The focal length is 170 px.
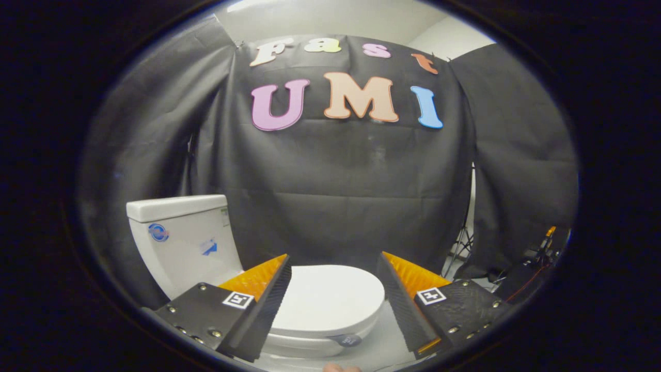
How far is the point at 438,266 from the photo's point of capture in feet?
2.681

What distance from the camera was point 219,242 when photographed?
43.0 centimetres

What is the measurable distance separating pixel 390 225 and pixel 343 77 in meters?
0.910

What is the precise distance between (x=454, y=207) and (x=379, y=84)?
87.7 centimetres

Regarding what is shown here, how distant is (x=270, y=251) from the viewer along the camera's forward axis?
761 mm

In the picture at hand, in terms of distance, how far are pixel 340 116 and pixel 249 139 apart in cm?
47.7

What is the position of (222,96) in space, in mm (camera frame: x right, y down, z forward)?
(-701, -685, 707)

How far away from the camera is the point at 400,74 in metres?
0.712

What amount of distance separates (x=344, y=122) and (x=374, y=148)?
7.90 inches

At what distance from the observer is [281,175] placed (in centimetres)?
74.6

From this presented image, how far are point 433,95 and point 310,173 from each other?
92.2cm

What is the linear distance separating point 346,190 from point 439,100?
0.868 metres

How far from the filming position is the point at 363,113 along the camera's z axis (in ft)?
2.411

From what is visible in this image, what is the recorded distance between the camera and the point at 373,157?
746 millimetres

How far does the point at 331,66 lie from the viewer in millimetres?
701

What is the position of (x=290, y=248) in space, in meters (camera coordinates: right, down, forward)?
(-0.214, 0.305, 0.748)

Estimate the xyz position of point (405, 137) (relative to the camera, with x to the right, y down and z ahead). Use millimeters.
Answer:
(346, -317, 751)

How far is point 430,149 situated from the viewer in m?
0.753
